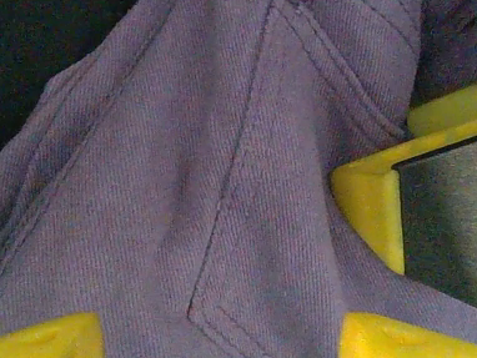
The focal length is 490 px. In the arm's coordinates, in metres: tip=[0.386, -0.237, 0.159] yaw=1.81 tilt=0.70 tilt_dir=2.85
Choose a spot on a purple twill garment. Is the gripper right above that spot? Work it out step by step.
Purple twill garment: pixel (156, 200)
Where the gripper would land: (150, 300)
Gap right in the image ~ 0.002 m
Gap up in the image ~ 0.028 m
Image right, in the arm's axes = (cos(yaw), sin(yaw)) = (cos(1.81), sin(1.81)) = (-0.237, 0.972)
Image up, in the arm's axes = (-sin(yaw), cos(yaw)) = (-0.972, -0.237)
Move = gap right * image right + gap up * image up = 0.002 * (-0.237, 0.972) + 0.028 * (-0.972, -0.237) = (-0.028, -0.005) m
New position = tip + move = (0.386, -0.237) + (-0.028, -0.005) = (0.358, -0.242) m
Distance to move = sqrt((-0.028)**2 + (-0.005)**2) = 0.028 m
Lined up (within 0.02 m)? 0.028 >= 0.02, so no
